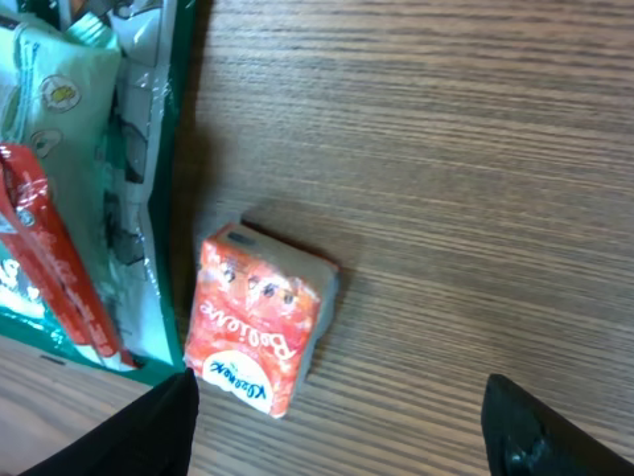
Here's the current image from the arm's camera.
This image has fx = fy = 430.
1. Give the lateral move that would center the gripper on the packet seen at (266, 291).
left 28 millimetres
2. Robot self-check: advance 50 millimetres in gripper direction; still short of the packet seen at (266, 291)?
yes
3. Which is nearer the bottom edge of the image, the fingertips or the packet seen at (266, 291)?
the fingertips
